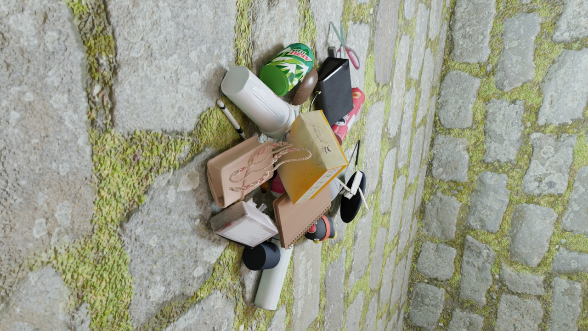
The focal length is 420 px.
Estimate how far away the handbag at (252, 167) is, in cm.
89.9
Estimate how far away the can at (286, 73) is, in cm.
102.9
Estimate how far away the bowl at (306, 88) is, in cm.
113.2
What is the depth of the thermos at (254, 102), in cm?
95.8
